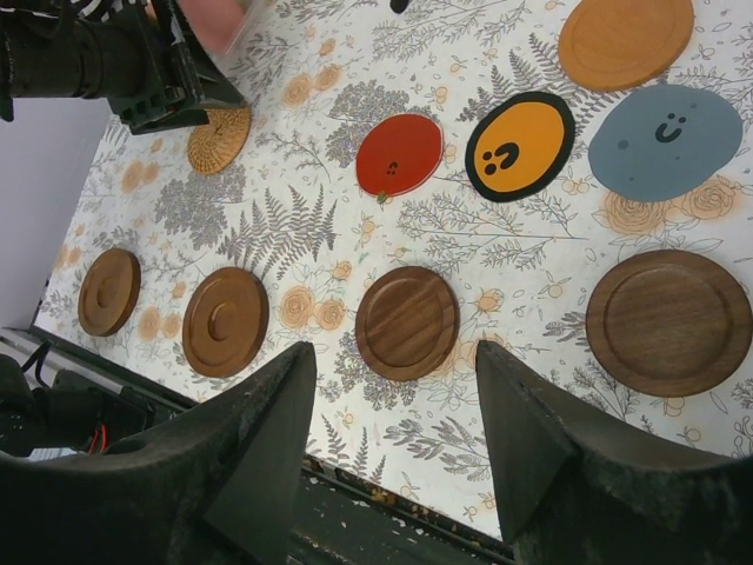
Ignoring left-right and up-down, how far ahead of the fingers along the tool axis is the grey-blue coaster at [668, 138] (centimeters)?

20.8 cm

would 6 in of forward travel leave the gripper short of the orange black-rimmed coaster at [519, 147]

Yes

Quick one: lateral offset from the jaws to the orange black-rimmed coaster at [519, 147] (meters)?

0.093 m to the right

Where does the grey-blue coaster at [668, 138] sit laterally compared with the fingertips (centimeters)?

17.9 cm to the right

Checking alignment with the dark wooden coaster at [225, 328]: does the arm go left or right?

Left

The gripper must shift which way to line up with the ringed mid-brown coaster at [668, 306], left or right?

Right

